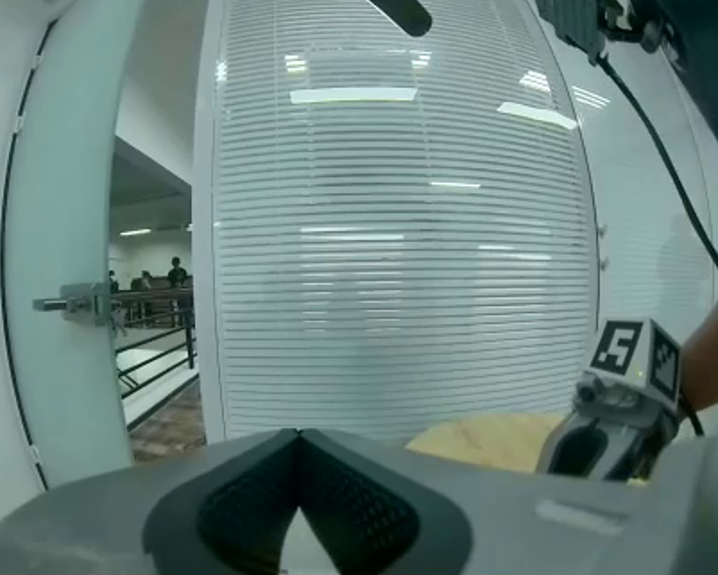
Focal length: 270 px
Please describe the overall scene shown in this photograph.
The photograph shows an indoor space with a large glass panel covered by horizontal blinds and an open frosted glass door to its left. Beyond the doorway, there are dark railings and people in the distance. In the foreground are the dark jaws of a gripper, while another device bearing black-and-white markers appears at the right near a person's arm and a light wooden surface.

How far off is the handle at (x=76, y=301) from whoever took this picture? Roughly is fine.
Somewhere near 293 mm.

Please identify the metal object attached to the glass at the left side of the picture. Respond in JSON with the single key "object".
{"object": "door handle"}

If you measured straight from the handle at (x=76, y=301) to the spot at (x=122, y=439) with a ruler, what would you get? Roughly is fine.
Best guess: 272 mm.

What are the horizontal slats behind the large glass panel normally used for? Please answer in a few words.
Blocking light and providing privacy.

